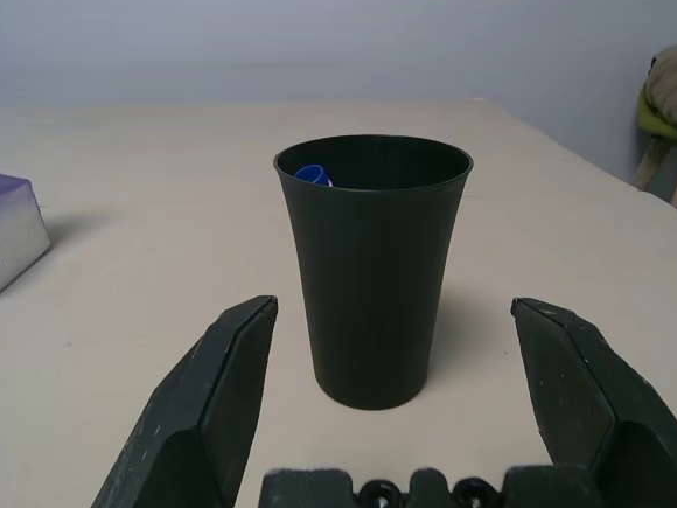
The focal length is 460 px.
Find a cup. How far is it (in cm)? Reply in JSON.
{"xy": [375, 270], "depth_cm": 18.7}
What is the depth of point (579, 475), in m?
0.062
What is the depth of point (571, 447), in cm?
9.2
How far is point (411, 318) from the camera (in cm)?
21.2
